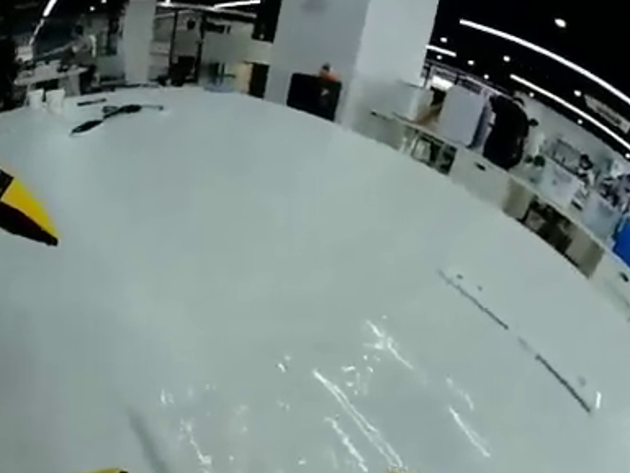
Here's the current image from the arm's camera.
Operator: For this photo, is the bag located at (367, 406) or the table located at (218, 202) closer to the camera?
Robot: the bag
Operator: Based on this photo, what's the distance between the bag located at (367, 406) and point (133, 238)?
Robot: 0.292m
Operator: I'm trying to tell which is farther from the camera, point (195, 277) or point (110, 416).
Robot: point (195, 277)
